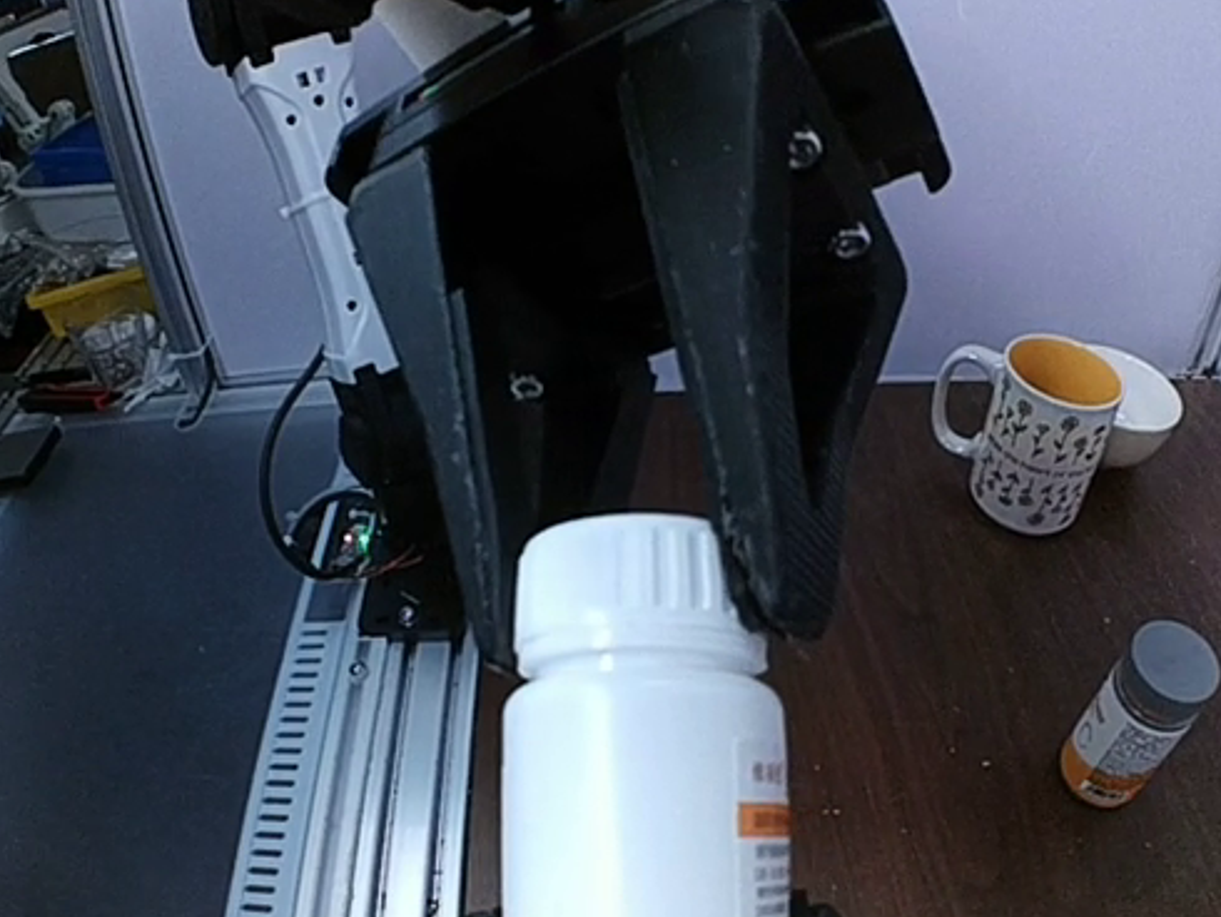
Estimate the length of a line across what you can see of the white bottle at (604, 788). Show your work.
True span ≈ 3.0 cm
Edge pixels: (504, 788), (786, 788)
Apparent span = 786 − 504 = 282 px
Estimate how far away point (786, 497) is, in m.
0.092
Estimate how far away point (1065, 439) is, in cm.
50.0
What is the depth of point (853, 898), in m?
0.383
